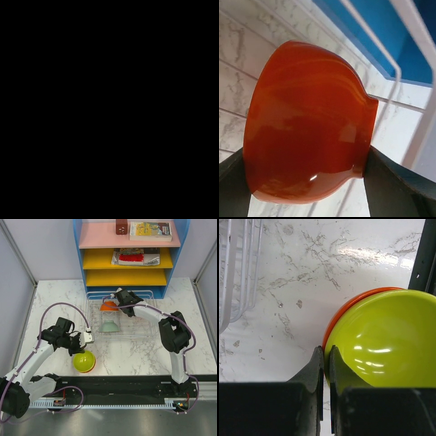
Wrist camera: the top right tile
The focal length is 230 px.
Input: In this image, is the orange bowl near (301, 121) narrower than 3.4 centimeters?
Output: no
